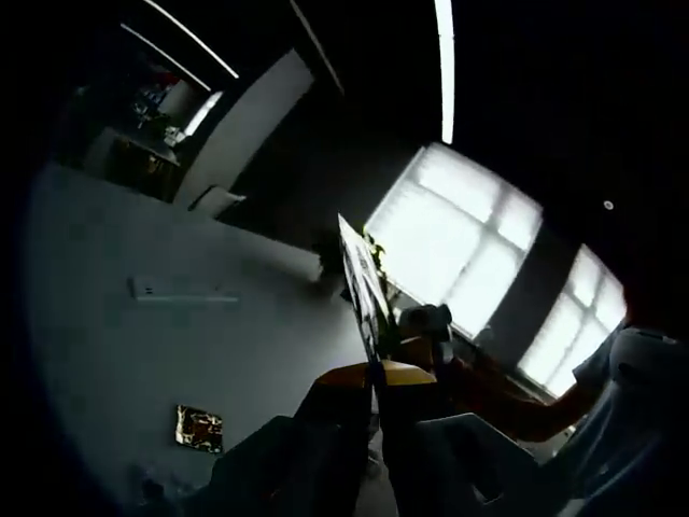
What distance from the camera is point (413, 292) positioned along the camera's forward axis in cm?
235.8

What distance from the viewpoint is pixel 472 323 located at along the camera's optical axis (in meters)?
2.155

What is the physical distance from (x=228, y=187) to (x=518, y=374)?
13.268ft

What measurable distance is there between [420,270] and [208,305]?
7.119 ft

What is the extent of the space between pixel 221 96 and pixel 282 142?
1.174 m

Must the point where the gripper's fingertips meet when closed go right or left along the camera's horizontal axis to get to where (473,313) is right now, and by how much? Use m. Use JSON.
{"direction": "right", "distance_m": 1.110}

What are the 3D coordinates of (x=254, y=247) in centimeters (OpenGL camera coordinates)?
(-53.5, 8.5, -99.2)

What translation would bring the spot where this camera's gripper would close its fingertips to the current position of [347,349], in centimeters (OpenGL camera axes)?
(-5.9, -21.3, -55.4)

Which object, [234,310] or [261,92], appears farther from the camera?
[261,92]

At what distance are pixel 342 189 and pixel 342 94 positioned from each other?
1563mm

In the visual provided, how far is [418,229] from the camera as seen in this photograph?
7.991 feet

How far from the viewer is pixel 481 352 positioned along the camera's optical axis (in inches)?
79.95

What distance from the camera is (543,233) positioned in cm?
206.3

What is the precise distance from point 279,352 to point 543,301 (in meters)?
2.645

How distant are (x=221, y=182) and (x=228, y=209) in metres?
1.501

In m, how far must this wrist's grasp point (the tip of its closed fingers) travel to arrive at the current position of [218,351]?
0.341

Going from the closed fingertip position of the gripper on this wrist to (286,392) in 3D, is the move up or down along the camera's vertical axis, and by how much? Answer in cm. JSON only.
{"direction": "down", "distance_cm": 18.0}

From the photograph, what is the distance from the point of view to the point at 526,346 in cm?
194.3

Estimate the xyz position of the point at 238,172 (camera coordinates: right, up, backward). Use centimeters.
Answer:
(-157.8, 113.0, -231.2)

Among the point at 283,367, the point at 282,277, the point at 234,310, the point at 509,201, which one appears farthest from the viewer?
the point at 509,201

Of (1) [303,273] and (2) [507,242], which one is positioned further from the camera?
(2) [507,242]

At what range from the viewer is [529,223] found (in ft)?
6.982

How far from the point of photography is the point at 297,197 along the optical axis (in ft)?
8.798

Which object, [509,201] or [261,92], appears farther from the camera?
[509,201]

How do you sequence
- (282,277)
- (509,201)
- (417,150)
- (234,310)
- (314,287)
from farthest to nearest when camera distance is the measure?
(417,150) → (509,201) → (314,287) → (282,277) → (234,310)

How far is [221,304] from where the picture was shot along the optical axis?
0.446 metres

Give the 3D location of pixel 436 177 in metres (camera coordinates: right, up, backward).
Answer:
(0.815, 1.031, -2.455)
